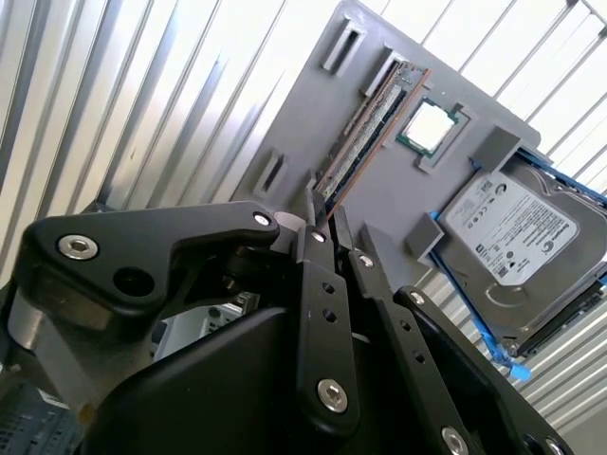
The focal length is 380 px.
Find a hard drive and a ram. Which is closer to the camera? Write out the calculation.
Hard drive: at (512, 237), depth ≈ 26.0 cm
Ram: at (370, 133), depth ≈ 14.4 cm
Comparison: 14.4 < 26.0
Answer: ram
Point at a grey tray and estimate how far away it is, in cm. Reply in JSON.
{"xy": [305, 113], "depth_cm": 29.7}
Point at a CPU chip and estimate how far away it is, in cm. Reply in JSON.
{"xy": [431, 129], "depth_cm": 29.7}
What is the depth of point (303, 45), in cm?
27.8
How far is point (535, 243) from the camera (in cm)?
24.3
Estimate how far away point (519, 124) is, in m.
0.310
